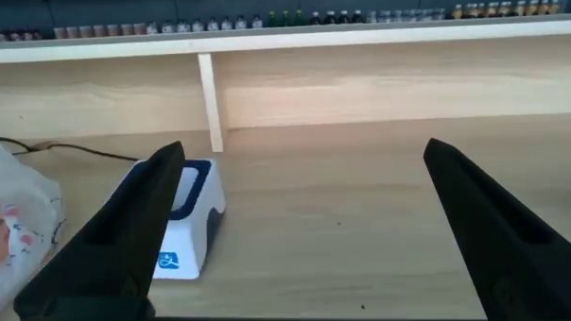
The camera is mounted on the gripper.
1. If you measured straight from the scanner seen at 198,215 to the surface at 511,22 with a ruler, what would you get (millimetres)? Reply in plain English.
A string stretched from the scanner seen at 198,215 to the surface at 511,22 would measure 520 mm.
2. In this photo, does the scanner seen at 198,215 lie less than 100 mm from the point the shot was taken from? Return a boolean.
false
3. Let me know the depth of the surface at 364,303. Answer in millimetres. Reply in plain English.
Looking through the camera, the surface at 364,303 is about 254 mm away.
